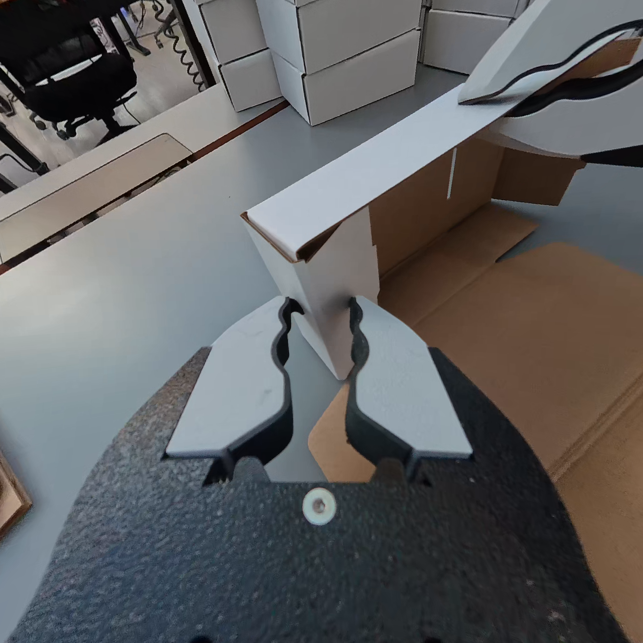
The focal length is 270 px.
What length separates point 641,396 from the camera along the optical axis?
0.156 m

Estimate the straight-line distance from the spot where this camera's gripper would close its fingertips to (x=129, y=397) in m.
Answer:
0.172

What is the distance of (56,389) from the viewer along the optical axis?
0.217 m

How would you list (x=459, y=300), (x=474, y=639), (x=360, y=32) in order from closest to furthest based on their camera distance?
(x=474, y=639) < (x=459, y=300) < (x=360, y=32)

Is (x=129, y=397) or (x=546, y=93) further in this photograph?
(x=129, y=397)

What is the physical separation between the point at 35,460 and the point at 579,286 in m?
0.406

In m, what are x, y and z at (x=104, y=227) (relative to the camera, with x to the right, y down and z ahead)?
(-0.252, -0.109, 0.313)

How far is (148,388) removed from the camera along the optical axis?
0.676 ft

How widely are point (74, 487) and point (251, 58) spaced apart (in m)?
0.494

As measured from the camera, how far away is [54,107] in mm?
1317

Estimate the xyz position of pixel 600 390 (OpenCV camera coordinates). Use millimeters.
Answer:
(165, 41, 160)

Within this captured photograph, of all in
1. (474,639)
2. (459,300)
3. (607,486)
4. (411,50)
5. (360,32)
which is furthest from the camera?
(411,50)

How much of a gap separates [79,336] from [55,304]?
0.196 ft

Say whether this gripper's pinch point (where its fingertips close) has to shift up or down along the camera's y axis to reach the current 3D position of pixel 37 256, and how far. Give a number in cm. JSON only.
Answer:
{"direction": "up", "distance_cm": 6.3}

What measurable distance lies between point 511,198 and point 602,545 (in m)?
0.231

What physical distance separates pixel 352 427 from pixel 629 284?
9.46 inches

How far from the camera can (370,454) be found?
0.238ft

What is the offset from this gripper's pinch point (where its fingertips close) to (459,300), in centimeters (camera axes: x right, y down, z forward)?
(10.4, -0.5, 5.8)

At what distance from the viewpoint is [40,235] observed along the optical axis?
1.057ft

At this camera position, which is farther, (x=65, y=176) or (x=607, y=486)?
(x=65, y=176)

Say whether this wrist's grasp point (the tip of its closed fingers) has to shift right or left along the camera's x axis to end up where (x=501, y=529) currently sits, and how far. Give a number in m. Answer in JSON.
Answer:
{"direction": "right", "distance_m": 0.033}

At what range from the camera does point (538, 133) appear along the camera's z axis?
119 mm

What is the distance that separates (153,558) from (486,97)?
191mm

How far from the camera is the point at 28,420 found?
207 millimetres

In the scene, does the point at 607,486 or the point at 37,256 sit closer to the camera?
the point at 607,486

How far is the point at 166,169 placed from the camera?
1.163 ft

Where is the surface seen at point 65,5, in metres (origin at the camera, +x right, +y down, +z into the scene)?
(-0.950, -1.170, 1.000)
